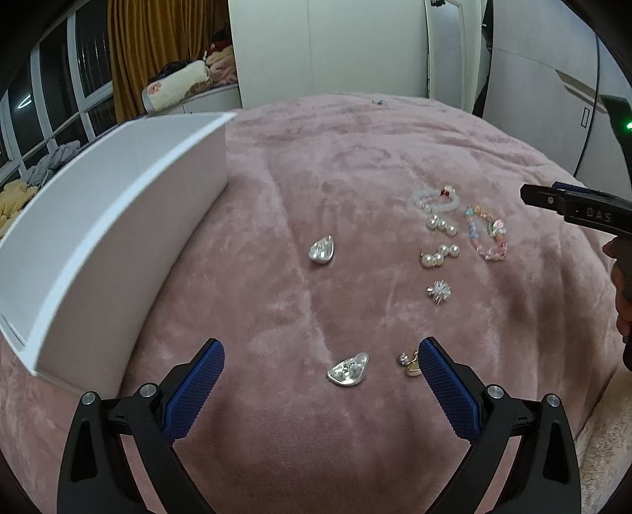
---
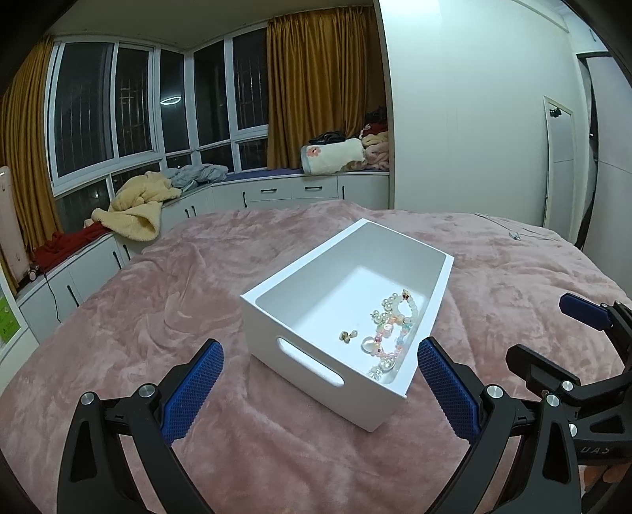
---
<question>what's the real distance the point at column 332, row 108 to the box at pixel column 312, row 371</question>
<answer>In the real scene, the point at column 332, row 108 and the box at pixel column 312, row 371 are separated by 2242 millimeters, point to point.</answer>
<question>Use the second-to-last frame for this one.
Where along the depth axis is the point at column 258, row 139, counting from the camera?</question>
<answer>In camera coordinates, the point at column 258, row 139 has a depth of 394 millimeters.</answer>
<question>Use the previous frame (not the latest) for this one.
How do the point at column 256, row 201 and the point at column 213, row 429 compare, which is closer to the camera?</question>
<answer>In the depth comparison of the point at column 256, row 201 and the point at column 213, row 429, the closer one is the point at column 213, row 429.</answer>
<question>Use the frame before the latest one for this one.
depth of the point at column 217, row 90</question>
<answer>The distance between the lens and the point at column 217, row 90 is 1080 millimeters.</answer>
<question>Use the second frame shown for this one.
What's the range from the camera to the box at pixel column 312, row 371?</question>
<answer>Seen from the camera, the box at pixel column 312, row 371 lies at a depth of 228 millimeters.</answer>
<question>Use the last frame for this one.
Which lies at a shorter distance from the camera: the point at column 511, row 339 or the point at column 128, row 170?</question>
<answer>Of the point at column 511, row 339 and the point at column 128, row 170, the shallower in depth is the point at column 511, row 339.</answer>
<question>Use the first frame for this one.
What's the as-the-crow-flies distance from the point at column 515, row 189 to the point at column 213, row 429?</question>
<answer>From the point at column 515, row 189 to the point at column 213, row 429 it is 484 millimeters.</answer>
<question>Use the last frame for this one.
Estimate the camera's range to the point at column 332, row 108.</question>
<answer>The point at column 332, row 108 has a depth from the camera of 1815 millimeters.</answer>
